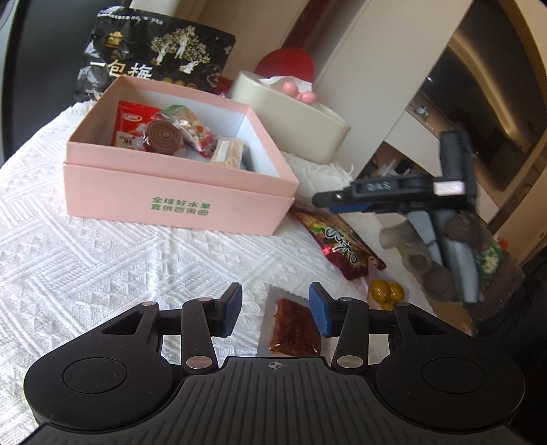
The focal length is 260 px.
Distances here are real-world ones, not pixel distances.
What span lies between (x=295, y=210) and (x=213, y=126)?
17.4 centimetres

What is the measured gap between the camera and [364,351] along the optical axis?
0.066 meters

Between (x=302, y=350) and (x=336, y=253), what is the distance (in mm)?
127

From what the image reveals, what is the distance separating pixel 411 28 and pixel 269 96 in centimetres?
91.9

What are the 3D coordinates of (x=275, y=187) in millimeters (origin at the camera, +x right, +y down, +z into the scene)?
(1, -33, 217)

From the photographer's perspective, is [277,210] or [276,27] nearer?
[277,210]

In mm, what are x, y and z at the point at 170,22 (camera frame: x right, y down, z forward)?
(-152, -300, 263)

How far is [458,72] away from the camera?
0.985 m

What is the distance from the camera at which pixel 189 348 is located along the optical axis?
6.6 centimetres

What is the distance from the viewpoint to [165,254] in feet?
0.614

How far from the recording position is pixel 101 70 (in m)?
0.270

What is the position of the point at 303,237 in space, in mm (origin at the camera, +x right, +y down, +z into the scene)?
(33, 12, 289)

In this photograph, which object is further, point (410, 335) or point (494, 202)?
point (494, 202)

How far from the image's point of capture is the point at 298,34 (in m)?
0.964

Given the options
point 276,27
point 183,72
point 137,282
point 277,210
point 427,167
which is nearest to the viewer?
point 137,282

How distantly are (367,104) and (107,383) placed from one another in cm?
117.0

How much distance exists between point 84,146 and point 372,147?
3.942ft

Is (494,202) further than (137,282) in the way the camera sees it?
Yes

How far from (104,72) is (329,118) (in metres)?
0.388

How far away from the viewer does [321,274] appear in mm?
257

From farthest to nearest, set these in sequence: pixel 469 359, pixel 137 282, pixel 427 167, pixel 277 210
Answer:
pixel 427 167 > pixel 277 210 > pixel 137 282 > pixel 469 359

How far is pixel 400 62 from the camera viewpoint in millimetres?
832

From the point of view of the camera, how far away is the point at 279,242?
10.34 inches
